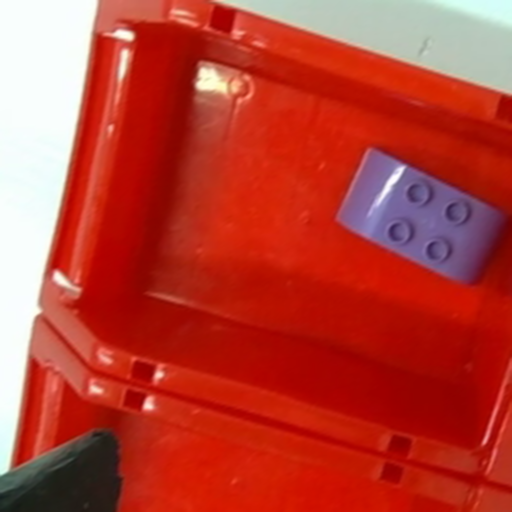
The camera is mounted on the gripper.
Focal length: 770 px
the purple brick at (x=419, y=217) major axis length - 6 centimetres
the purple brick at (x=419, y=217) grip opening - 3 centimetres
